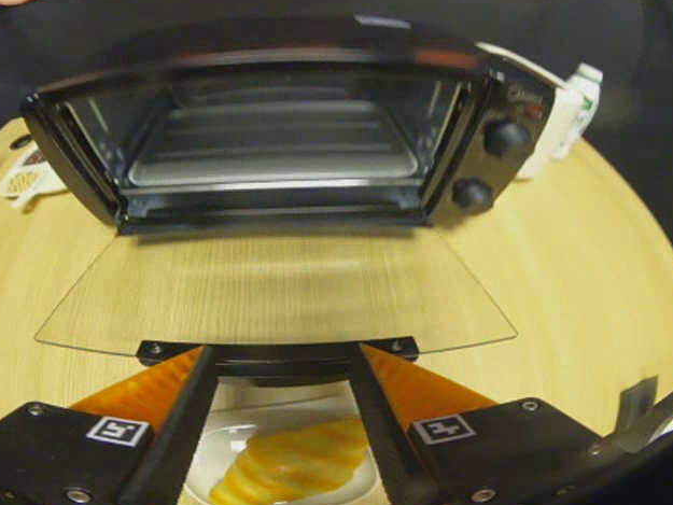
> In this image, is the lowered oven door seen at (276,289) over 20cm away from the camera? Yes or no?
Yes
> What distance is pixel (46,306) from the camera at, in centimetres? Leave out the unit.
26.6
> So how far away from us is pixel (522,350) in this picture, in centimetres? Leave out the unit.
28.4
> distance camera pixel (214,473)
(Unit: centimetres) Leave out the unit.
19.3
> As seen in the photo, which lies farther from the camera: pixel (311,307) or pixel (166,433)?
pixel (311,307)
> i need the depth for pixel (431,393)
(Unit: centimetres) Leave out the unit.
11.3
